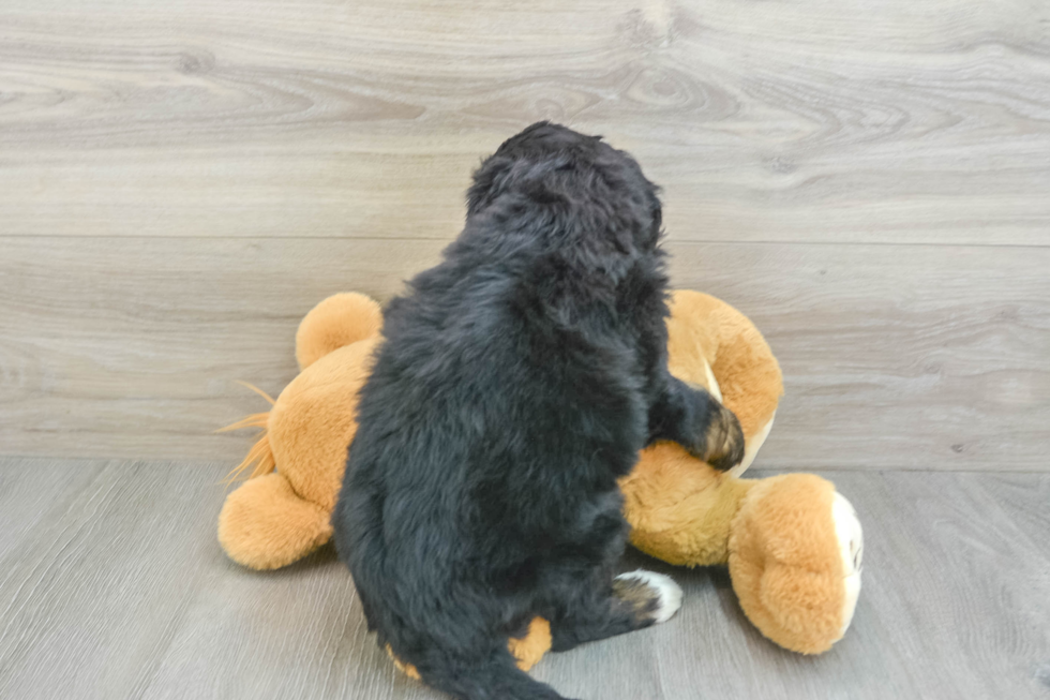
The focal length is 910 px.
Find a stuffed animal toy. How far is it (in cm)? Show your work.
Position in the image: (663, 489)
Edge pixels: (235, 425), (856, 521)
Size in the image = √((856 − 235)² + (521 − 425)²) = 628 px
Real size ≈ 43.0 cm
Depth = focal length × real size ÷ size in the image = 910 × 43.0 ÷ 628 = 62.3 cm
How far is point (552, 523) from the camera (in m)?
0.52
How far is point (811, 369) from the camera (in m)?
0.73
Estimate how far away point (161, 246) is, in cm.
72.4
